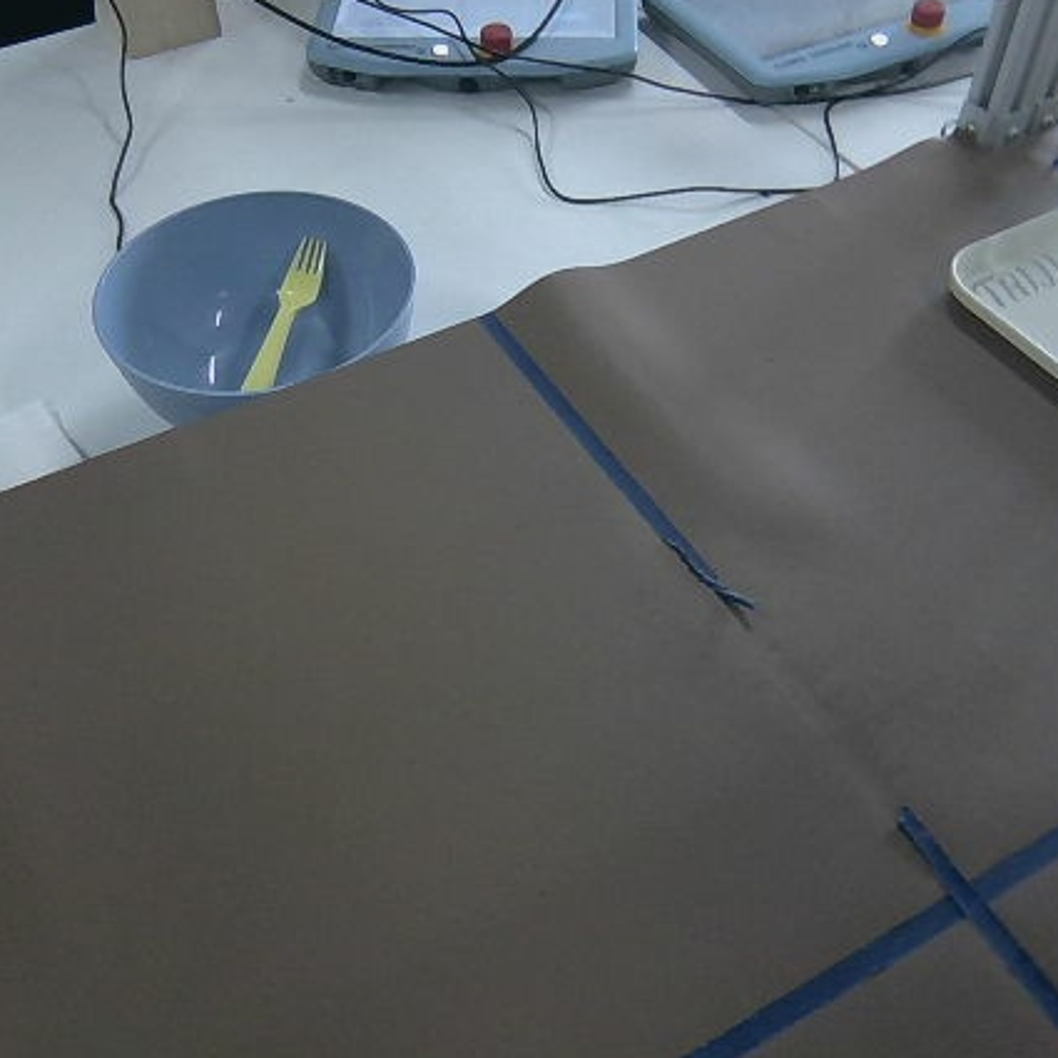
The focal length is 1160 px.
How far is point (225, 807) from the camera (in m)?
0.468
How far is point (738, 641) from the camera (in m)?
0.516
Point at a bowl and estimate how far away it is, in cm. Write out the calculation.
Location: (182, 304)
Edges: (104, 346), (398, 238)
Size in pixels = √((398 − 104)² + (346 − 238)²) = 313 px
True size ≈ 19.1 cm
Distance = focal length × true size ÷ size in pixels = 1160 × 19.1 ÷ 313 = 70.8 cm
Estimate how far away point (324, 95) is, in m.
1.012
